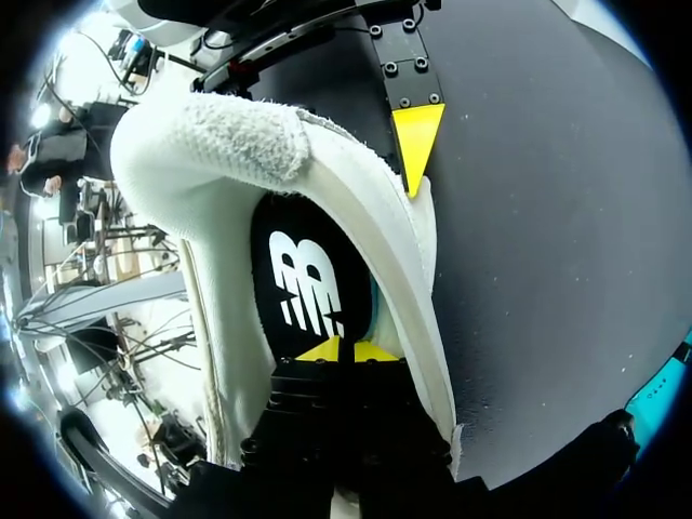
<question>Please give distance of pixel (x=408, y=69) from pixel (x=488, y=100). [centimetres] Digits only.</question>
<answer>6.8</answer>
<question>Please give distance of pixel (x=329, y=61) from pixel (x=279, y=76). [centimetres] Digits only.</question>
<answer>4.4</answer>
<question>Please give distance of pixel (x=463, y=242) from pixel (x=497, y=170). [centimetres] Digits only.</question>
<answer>4.5</answer>
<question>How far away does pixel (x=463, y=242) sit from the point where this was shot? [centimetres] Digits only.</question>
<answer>11.0</answer>
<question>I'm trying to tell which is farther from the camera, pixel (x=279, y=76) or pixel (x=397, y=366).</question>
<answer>pixel (x=279, y=76)</answer>
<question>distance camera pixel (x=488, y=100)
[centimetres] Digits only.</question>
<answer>9.2</answer>
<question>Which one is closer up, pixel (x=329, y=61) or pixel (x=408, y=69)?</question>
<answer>pixel (x=408, y=69)</answer>
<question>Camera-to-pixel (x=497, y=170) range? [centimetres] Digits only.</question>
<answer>9.8</answer>
